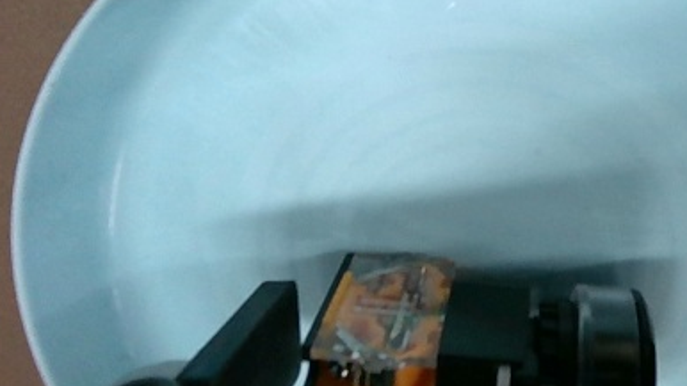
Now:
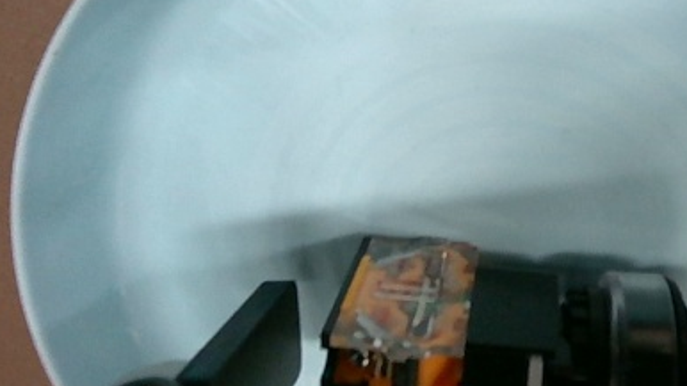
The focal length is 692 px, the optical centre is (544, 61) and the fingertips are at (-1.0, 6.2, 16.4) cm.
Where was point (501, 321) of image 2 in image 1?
[473, 334]
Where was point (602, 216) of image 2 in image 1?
[573, 226]
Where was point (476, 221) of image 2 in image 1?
[455, 232]
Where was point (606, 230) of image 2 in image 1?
[577, 239]
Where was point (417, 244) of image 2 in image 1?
[397, 260]
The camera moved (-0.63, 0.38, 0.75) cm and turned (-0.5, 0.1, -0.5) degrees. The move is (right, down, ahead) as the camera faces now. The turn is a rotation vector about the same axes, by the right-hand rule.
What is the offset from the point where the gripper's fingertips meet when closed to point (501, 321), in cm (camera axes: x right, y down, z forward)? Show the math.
Match in image 1: (473, 334)
Lens distortion: small
With the camera's turn undone = (473, 334) rotated by (0.5, -0.1, 0.5) degrees = (470, 326)
Shift in x = 470 − 501 = -31 px
Pixels from centre = 470 − 544 = -74 px
Depth = (focal length × move right − pixels from centre × move ahead) ÷ shift = (692 × (-0.63) − (-74) × 0.75) ÷ (-31) = (-435.96 − (-55.5)) ÷ (-31) = -380.46 ÷ (-31) = 12.3 cm
Right of the camera = (x − centre x) × depth ÷ focal length = (501 − 544) × 12.3 ÷ 692 = -0.8 cm
Down from the camera = (y − centre y) × depth ÷ focal length = (321 − 61) × 12.3 ÷ 692 = 4.6 cm
Offset = (right, down, depth) − fingertips = (-0.8, 4.6, 12.3) − (-1.0, 6.2, 16.4) = (0.2, -1.6, -4.1) cm
Between the fingers? no
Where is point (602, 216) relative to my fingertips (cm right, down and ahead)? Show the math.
Match in image 1: (573, 226)
Lens distortion: small
With the camera's turn undone = (573, 226) rotated by (0.5, -0.1, 0.5) degrees = (570, 220)
Shift in x = 570 − 602 = -32 px
Pixels from centre = 570 − 544 = 26 px
Depth = (focal length × move right − pixels from centre × move ahead) ÷ shift = (692 × (-0.63) − 26 × 0.75) ÷ (-32) = (-435.96 − 19.5) ÷ (-32) = -455.46 ÷ (-32) = 14.2 cm
Right of the camera = (x − centre x) × depth ÷ focal length = (602 − 544) × 14.2 ÷ 692 = 1.2 cm
Down from the camera = (y − centre y) × depth ÷ focal length = (216 − 61) × 14.2 ÷ 692 = 3.2 cm
Offset = (right, down, depth) − fingertips = (1.2, 3.2, 14.2) − (-1.0, 6.2, 16.4) = (2.2, -3.0, -2.2) cm
Between the fingers? no
